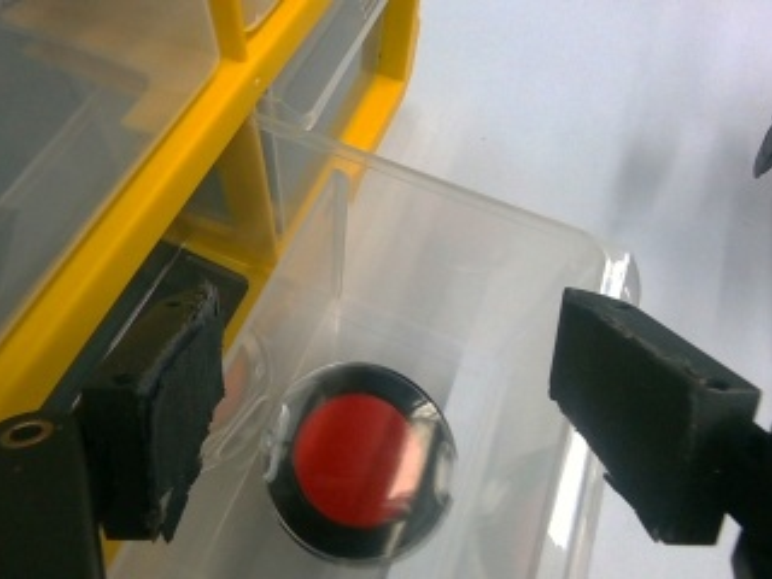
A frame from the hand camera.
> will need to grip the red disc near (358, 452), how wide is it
Maybe 4.2 centimeters.
